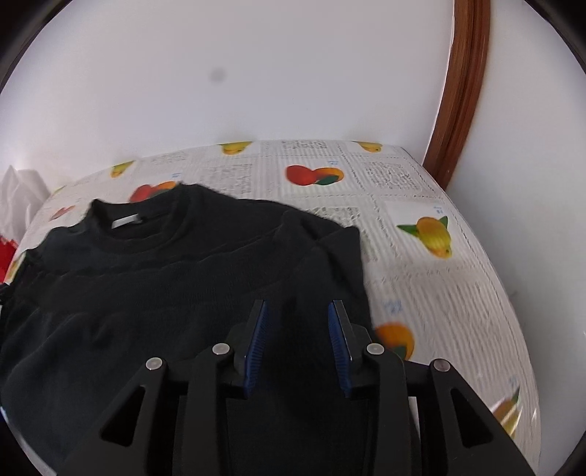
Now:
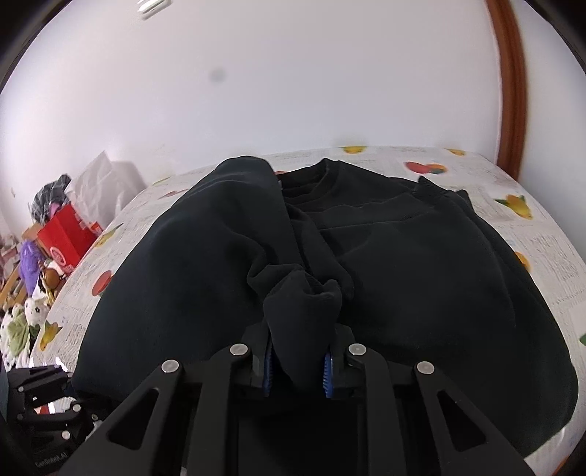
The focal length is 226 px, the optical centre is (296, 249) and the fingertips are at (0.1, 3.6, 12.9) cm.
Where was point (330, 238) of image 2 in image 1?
[143, 329]
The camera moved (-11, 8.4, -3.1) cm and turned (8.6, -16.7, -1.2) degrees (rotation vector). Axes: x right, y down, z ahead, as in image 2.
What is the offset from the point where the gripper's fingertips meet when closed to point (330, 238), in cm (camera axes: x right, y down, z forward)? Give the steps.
Same point in image 1: (143, 329)
Lens distortion: too large to triangulate
Depth by eye ≈ 18.1 cm
Right of the camera = (x - centre x) × depth / focal length = (330 - 296) × 18.1 / 226 = 2.7 cm
Down from the camera = (y - centre y) × depth / focal length = (238 - 249) × 18.1 / 226 = -0.9 cm
From the fingertips = (right, down, depth) - fingertips = (2.7, -0.9, 18.1) - (0.1, 3.6, 12.9) = (2.6, -4.5, 5.2) cm
Between the fingers? no
